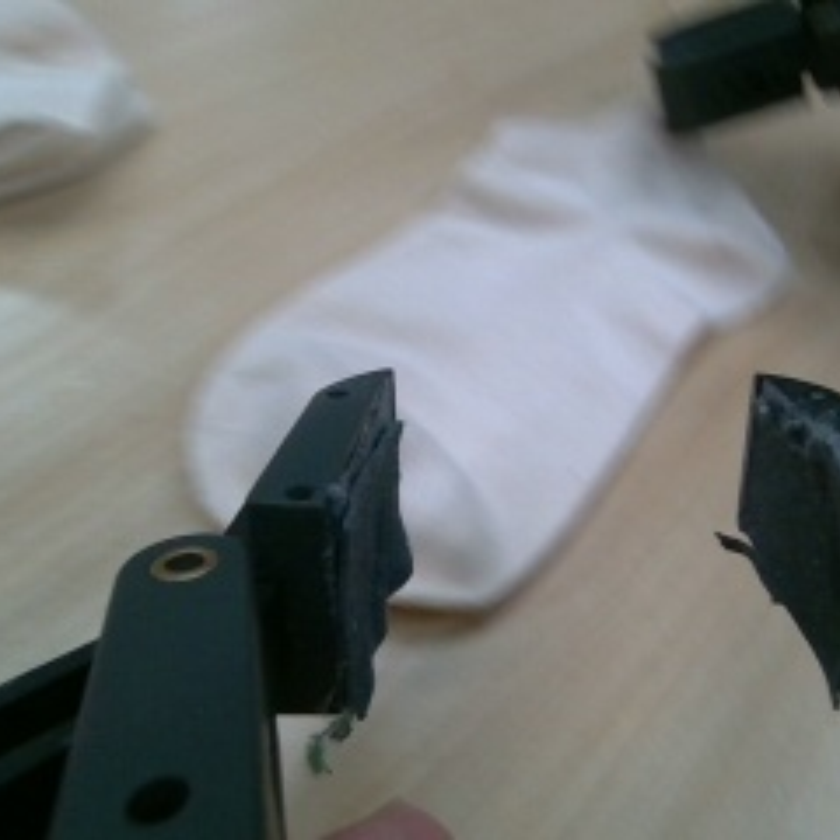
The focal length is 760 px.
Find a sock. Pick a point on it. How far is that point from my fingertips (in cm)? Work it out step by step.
Where the fingertips would meet: at (562, 470), depth ≈ 11.4 cm
Sock: at (509, 330), depth ≈ 19.3 cm
Ahead = object depth - fingertip depth = 19.3 - 11.4 = 7.9 cm
Right of the fingertips ≈ -0.7 cm
Down from the fingertips ≈ -3.0 cm
Total distance = sqrt(ahead^2 + right^2 + down^2) = sqrt(7.9^2 + (-0.7)^2 + (-3.0)^2) = 8.5 cm
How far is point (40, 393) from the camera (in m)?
0.156
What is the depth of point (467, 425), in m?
0.174
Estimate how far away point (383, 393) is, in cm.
10.1
